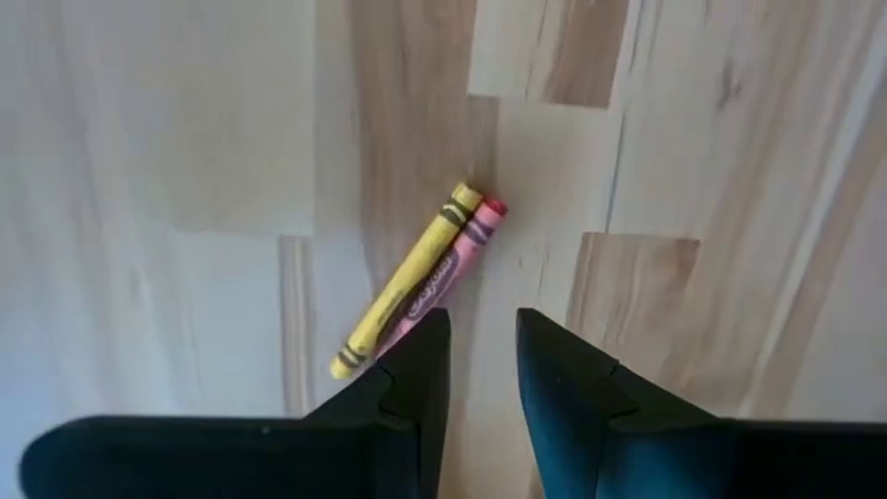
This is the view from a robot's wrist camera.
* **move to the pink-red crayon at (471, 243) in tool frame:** left 0.2cm; up 1.0cm; forward 3.8cm
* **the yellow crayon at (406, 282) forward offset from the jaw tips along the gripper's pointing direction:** 3.6cm
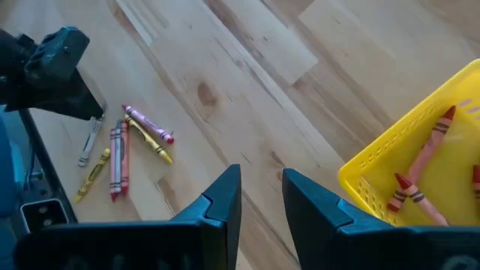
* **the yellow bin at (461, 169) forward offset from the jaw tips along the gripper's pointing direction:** 6.6cm
